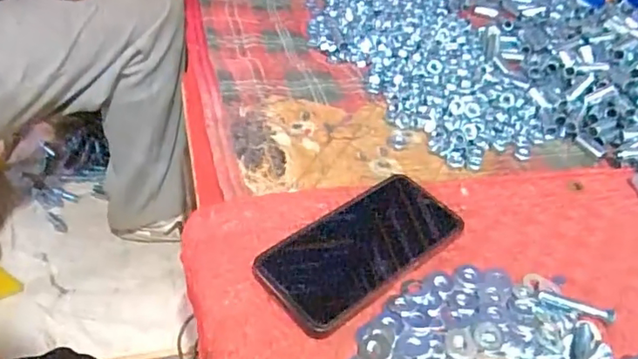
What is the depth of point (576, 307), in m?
0.407
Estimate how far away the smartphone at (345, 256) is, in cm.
42.9
